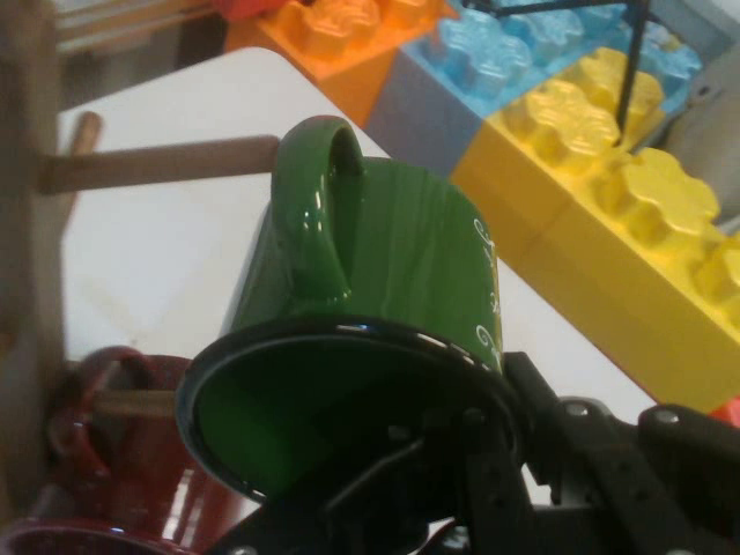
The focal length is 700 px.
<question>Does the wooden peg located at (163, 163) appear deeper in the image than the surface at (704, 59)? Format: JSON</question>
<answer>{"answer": false}</answer>
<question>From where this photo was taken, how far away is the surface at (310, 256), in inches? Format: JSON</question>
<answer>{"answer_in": 5.4}</answer>
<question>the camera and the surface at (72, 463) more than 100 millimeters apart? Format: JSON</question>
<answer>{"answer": true}</answer>
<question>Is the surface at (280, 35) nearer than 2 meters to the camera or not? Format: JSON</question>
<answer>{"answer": true}</answer>
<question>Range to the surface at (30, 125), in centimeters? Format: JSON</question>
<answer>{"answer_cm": 15.8}</answer>
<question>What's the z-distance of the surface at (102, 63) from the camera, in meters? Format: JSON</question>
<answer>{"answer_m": 0.861}</answer>
